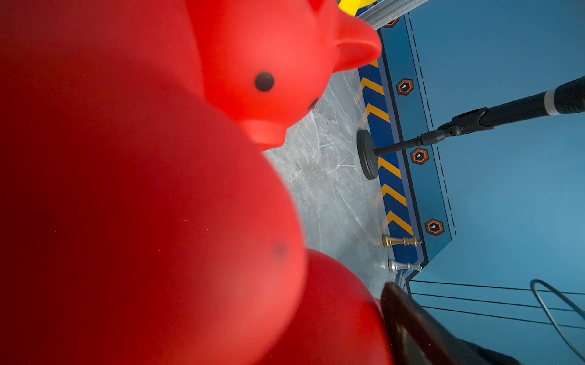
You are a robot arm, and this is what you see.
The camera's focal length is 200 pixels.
- fingertips to the red piggy bank located at (273, 47), forward component along the gripper's pointing direction only?
- 0.8 inches
- wrist camera vertical offset from the tool axis to the red piggy bank located at (273, 47)
- Up 3.7 inches
- How far to the left or right of where the gripper is pointing is the red piggy bank located at (273, 47)?
- Left 0.2 inches
